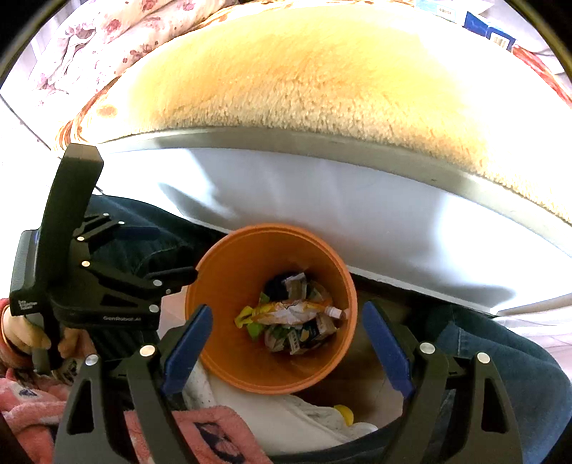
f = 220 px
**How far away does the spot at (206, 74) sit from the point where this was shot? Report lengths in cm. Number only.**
9.4

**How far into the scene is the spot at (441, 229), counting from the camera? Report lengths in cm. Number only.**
17.9

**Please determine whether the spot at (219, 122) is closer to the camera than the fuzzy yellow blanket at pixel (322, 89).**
Nope

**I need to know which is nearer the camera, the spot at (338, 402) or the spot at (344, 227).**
spot at (344, 227)

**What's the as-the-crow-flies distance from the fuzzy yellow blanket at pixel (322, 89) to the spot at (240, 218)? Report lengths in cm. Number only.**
34.0

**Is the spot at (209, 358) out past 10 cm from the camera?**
Yep

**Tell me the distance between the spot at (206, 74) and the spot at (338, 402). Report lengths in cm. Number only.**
54.6

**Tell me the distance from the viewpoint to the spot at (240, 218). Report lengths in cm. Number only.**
40.4

